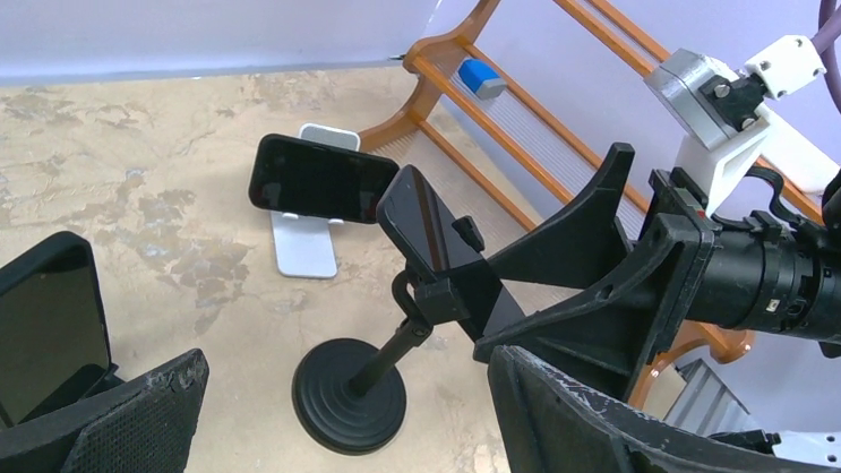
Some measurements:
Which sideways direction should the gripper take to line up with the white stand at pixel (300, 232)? Left.
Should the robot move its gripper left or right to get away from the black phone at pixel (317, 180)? Right.
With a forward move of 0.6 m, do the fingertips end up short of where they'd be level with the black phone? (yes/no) No.
